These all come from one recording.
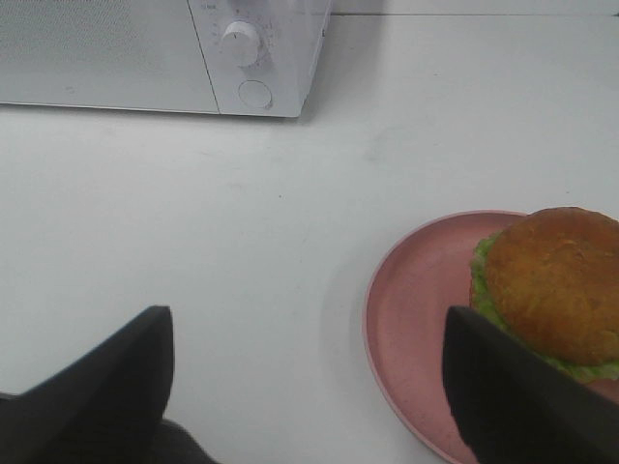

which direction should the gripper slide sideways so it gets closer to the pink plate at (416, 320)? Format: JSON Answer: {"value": "right"}
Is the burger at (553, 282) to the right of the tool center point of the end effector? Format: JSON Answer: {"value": true}
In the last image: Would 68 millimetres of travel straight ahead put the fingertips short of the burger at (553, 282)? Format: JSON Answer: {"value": true}
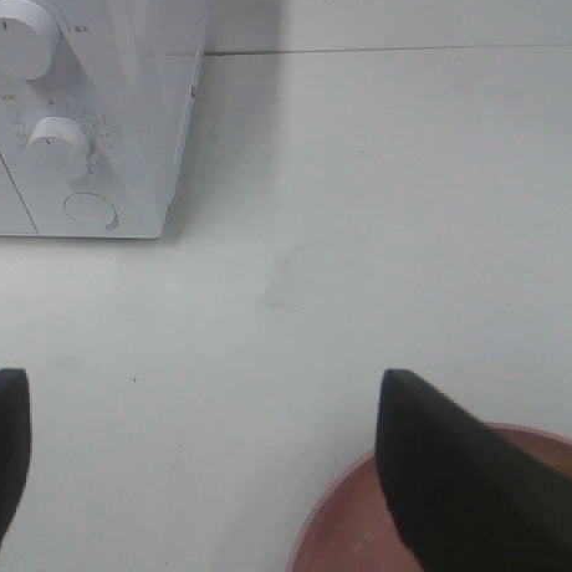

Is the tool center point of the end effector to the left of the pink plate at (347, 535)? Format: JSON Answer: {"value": true}
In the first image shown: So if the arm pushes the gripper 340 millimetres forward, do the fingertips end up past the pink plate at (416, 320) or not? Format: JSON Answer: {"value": true}
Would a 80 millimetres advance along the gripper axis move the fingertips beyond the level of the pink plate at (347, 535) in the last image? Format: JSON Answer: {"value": false}
